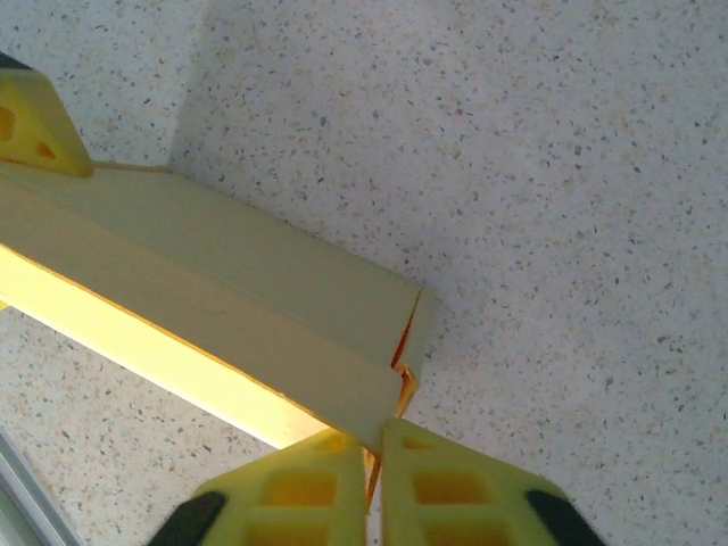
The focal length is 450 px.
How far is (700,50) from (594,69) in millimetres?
46

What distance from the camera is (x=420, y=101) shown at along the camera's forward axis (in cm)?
21.8

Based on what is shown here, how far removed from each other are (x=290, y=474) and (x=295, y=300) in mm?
63

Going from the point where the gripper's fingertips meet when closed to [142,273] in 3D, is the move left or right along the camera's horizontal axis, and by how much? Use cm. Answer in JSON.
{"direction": "left", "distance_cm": 5.4}

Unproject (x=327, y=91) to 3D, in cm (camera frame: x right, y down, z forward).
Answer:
(-1.9, -9.4, 22.3)

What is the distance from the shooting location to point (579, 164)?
0.210 m

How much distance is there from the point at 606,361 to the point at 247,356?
18.7 cm

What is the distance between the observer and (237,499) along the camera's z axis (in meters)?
0.062

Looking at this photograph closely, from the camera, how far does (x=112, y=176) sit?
0.172 m

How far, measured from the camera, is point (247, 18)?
0.742 feet

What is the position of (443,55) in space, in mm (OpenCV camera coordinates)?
(38, -108, 215)

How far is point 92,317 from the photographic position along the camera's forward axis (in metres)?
0.102

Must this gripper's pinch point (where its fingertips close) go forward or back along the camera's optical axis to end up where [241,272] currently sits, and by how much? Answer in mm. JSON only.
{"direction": "forward", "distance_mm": 39}

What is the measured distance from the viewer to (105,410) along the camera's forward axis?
9.82 inches

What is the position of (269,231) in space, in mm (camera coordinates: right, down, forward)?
(-42, -20, 192)

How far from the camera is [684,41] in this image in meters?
0.201

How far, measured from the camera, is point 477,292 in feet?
0.721

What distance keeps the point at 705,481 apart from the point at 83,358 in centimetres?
32.9

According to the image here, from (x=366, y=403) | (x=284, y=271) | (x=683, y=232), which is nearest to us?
(x=366, y=403)

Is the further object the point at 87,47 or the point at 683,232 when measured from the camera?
the point at 87,47

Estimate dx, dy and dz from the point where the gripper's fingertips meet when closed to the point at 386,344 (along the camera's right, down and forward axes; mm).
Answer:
(4, -16, 34)

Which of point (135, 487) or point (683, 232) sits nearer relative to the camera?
point (683, 232)

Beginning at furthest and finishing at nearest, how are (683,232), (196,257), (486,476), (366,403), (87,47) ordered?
(87,47)
(683,232)
(196,257)
(366,403)
(486,476)

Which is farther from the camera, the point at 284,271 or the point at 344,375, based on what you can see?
the point at 284,271

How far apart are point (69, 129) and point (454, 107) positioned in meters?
0.162

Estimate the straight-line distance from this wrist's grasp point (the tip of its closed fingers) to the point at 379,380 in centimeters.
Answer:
1.3

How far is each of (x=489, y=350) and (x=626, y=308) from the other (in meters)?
0.067
